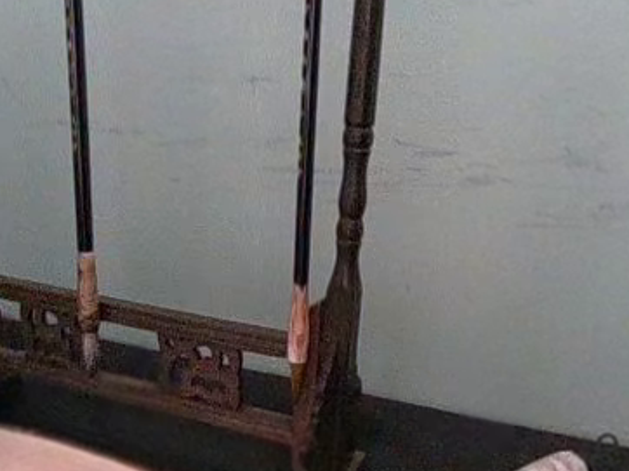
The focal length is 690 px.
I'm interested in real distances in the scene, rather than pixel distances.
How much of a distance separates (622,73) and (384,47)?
147 mm

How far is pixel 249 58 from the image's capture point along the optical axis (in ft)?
1.608

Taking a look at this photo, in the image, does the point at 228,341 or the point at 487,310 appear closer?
the point at 228,341

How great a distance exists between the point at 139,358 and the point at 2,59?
267 mm

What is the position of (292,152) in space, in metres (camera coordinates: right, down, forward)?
(-0.015, -0.059, 0.494)

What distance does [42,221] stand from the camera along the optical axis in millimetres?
599

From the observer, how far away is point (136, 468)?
40.0cm

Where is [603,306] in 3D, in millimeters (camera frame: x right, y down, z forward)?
(188, 46, 435)

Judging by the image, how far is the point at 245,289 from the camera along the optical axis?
536mm

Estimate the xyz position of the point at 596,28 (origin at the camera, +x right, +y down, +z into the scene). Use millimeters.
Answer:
(165, -121, 401)

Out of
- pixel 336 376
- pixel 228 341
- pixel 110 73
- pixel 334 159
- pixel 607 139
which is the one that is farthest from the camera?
pixel 110 73

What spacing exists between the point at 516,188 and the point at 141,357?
0.324 metres

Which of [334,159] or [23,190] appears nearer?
[334,159]

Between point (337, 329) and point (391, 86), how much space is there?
0.665 ft

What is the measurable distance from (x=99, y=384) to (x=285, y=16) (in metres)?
0.268

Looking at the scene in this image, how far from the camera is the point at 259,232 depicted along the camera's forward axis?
20.43 inches

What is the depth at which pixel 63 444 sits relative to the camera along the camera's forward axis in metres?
0.424

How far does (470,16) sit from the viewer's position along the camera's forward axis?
42.8cm

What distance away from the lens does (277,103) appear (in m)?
0.490

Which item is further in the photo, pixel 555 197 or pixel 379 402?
pixel 379 402

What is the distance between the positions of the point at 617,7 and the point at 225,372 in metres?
0.302

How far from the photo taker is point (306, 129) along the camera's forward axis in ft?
0.975

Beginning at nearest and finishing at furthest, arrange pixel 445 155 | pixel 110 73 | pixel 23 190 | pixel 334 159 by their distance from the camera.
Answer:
pixel 445 155
pixel 334 159
pixel 110 73
pixel 23 190
